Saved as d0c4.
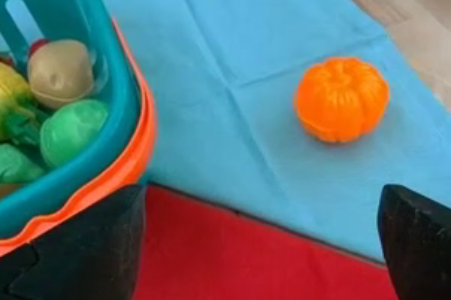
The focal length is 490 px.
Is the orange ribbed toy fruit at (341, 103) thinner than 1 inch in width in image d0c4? no
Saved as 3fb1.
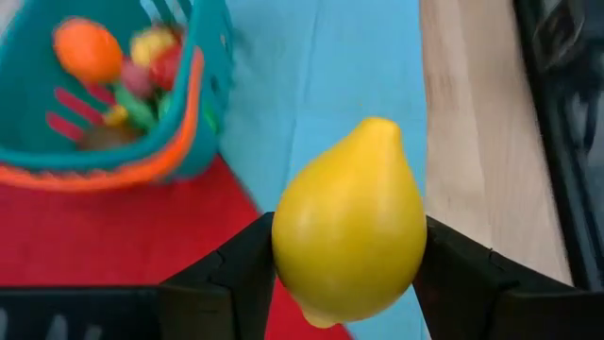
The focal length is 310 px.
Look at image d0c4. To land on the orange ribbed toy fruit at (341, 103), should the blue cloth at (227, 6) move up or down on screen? down
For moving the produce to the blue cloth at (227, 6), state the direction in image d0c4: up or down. up
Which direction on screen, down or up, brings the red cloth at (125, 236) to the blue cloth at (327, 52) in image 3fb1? up
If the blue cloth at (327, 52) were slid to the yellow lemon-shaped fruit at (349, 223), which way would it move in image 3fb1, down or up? down
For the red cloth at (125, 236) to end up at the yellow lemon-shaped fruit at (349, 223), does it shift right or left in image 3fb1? right
